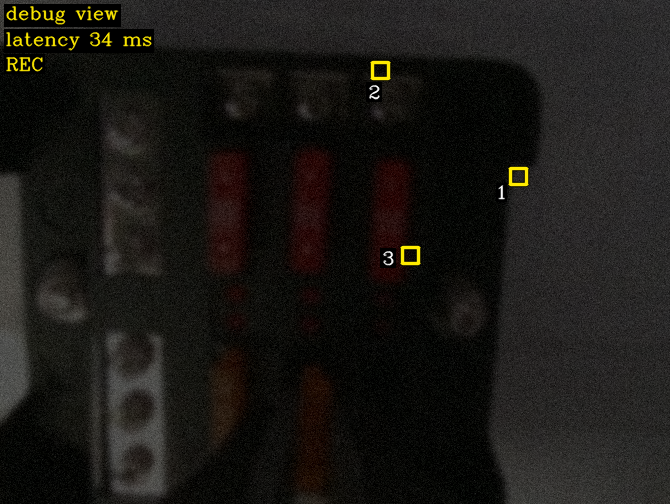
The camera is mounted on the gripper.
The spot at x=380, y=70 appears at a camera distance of 0.149 m.
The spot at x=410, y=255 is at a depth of 0.155 m.
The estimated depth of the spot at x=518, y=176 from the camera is 0.174 m.
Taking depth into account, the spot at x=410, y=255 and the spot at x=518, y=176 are 0.032 m apart.
